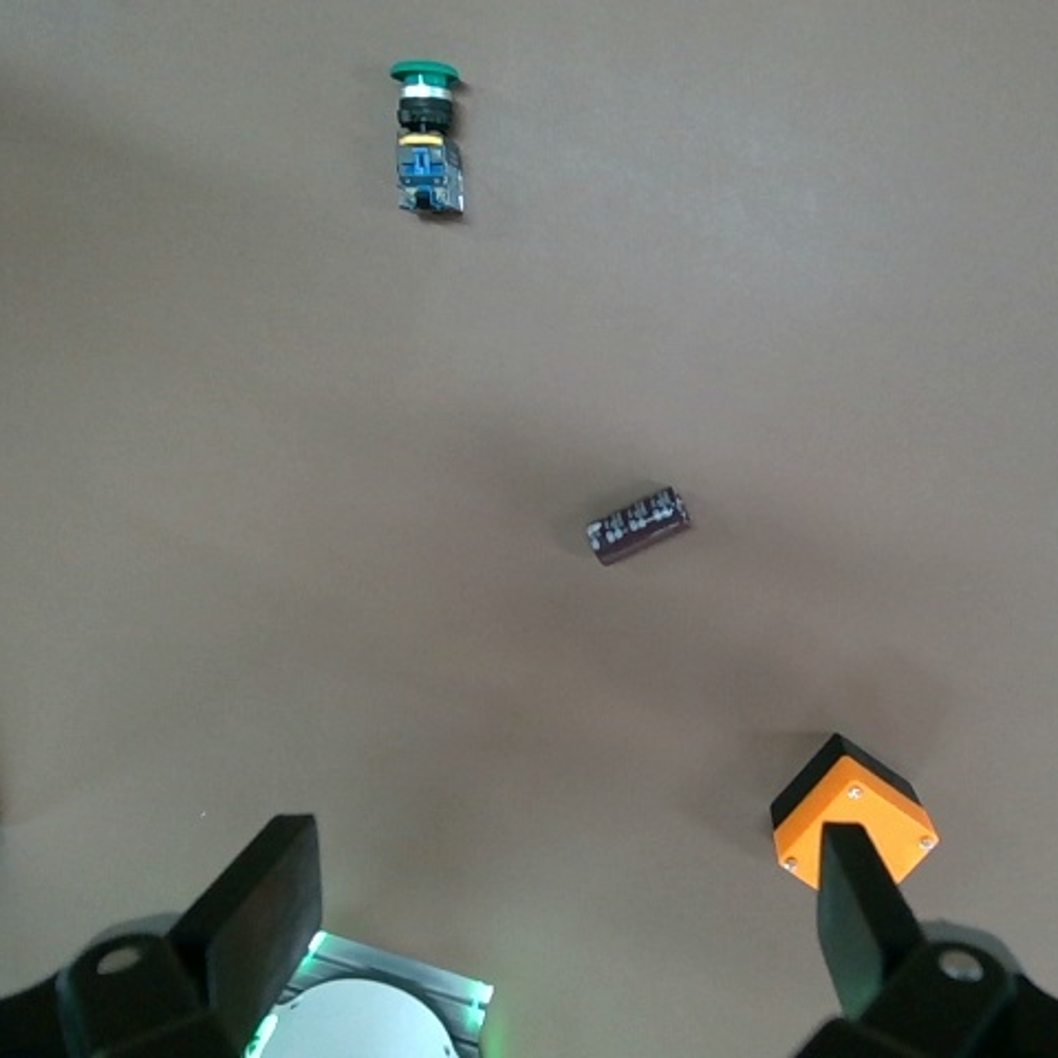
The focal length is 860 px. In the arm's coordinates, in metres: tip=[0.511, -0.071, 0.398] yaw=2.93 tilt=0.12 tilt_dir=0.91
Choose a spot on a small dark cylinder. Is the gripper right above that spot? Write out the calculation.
Small dark cylinder: pixel (640, 525)
Where the gripper would land: (644, 484)
Gap right in the picture ≈ -0.002 m
Gap up in the picture ≈ -0.022 m
Picture right, in the arm's axes = (cos(yaw), sin(yaw)) = (cos(2.93), sin(2.93)) = (-0.978, 0.210)
Picture up, in the arm's axes = (-sin(yaw), cos(yaw)) = (-0.210, -0.978)
Move = gap right × picture right + gap up × picture up = -0.002 × (-0.978, 0.210) + (-0.022) × (-0.210, -0.978) = (0.007, 0.021) m
Goal = tip + move = (0.511, -0.071) + (0.007, 0.021) = (0.518, -0.050) m
Length of the move = √(0.007² + 0.021²) = 0.022 m
Lined up (within 0.02 m)? 0.022 ≥ 0.02, so no
